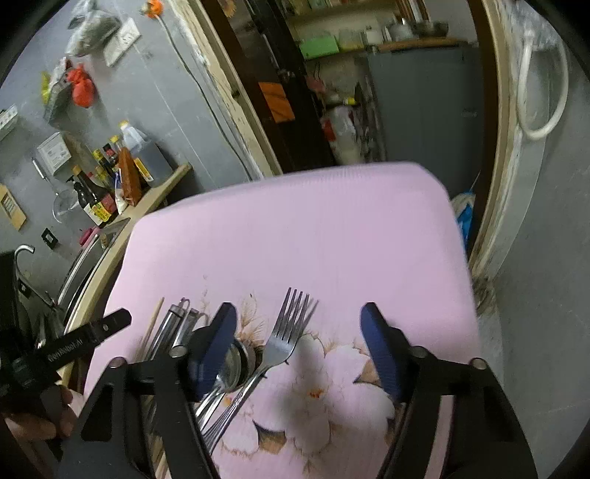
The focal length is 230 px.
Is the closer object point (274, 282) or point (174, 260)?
point (274, 282)

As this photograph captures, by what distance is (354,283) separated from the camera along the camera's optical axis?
0.576ft

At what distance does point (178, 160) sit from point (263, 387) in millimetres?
710

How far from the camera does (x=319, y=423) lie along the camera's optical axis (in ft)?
0.375

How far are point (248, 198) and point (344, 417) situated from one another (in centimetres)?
26.4

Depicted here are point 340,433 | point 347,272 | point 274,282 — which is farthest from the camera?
point 274,282

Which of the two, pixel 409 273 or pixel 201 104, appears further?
pixel 201 104

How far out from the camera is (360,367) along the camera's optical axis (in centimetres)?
13.1

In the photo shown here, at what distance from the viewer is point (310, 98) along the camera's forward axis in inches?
43.26

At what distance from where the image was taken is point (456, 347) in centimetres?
10.9

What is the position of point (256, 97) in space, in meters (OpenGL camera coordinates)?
(-0.113, 0.425, -0.525)

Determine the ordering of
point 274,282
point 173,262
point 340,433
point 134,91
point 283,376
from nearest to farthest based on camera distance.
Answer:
point 340,433, point 283,376, point 274,282, point 173,262, point 134,91

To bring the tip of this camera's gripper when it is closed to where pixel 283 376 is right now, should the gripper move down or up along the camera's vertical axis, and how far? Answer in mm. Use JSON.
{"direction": "down", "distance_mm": 57}

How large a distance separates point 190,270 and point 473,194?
3.463ft

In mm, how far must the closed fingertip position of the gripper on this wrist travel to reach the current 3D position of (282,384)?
64

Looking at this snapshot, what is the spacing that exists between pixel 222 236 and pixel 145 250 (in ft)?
0.505

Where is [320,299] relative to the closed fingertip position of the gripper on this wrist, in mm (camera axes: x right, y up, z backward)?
(18, -5, -50)

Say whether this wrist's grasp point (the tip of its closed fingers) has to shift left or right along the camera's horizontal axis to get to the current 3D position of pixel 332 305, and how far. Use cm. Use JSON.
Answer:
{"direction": "right", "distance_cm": 2.7}

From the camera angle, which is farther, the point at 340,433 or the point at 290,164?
the point at 290,164

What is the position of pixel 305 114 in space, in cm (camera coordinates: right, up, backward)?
(5.4, 77.3, -114.2)

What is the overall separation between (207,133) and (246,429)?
652 millimetres

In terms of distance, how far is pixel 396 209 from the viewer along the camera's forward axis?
0.200 m

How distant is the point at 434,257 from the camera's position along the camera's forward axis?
15.6cm

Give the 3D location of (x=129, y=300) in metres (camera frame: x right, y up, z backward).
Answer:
(-0.250, -0.078, -0.265)

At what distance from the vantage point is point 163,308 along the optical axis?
0.771ft

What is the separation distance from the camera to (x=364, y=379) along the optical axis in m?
0.124

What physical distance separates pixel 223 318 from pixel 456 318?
144mm
